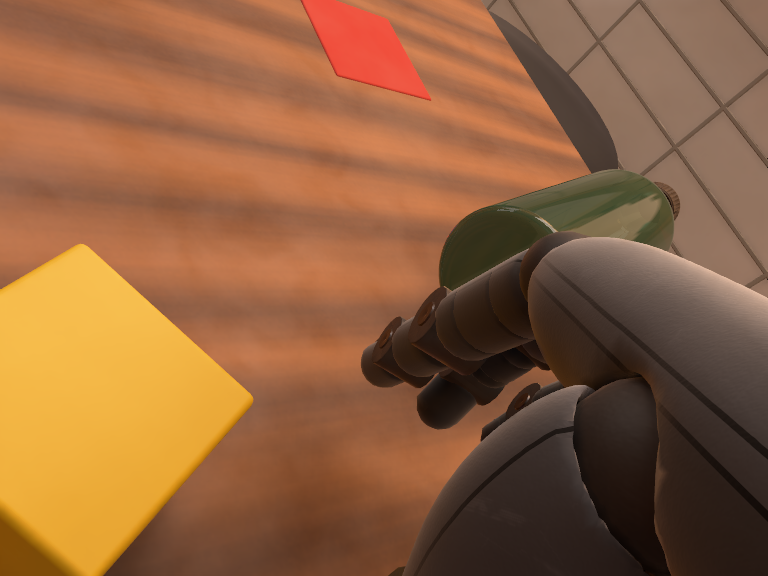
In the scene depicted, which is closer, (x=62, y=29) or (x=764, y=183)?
(x=62, y=29)

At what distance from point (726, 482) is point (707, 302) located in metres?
0.029

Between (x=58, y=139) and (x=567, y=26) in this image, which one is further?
(x=567, y=26)

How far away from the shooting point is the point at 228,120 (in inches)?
11.68

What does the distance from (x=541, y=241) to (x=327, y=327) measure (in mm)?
135

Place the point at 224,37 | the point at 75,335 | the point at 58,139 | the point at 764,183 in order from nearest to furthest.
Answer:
the point at 75,335 < the point at 58,139 < the point at 224,37 < the point at 764,183

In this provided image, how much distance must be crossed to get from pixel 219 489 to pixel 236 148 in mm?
149

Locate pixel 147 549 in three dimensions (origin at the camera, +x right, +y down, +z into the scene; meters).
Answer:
(-0.062, 0.068, 0.178)

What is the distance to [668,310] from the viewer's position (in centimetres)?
9.0

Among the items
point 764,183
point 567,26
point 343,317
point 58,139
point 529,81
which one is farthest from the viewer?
point 567,26

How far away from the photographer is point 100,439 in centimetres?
13.1

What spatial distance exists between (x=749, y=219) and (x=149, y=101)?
3.460 ft

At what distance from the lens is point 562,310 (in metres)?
0.110

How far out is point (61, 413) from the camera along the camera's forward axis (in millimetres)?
130

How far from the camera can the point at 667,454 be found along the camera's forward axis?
0.244 feet

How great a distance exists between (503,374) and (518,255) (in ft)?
0.203

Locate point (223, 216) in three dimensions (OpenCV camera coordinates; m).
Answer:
(-0.062, -0.027, 0.262)

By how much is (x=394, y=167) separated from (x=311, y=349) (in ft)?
0.452

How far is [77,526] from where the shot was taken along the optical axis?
0.120m

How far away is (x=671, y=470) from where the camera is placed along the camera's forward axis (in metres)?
0.073

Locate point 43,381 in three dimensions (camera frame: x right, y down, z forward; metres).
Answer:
(-0.066, 0.018, 0.131)

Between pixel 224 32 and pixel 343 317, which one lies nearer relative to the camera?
pixel 343 317

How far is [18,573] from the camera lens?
4.91 inches
